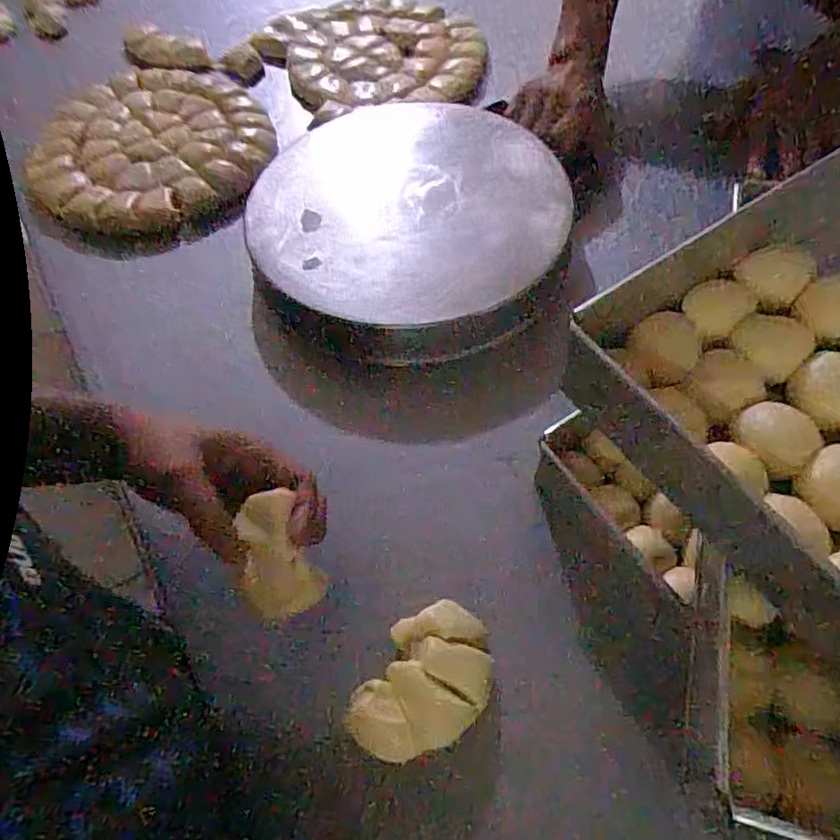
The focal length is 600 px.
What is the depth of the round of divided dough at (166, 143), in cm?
70.3
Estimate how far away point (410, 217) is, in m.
0.56
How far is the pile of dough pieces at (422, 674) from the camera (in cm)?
38.0
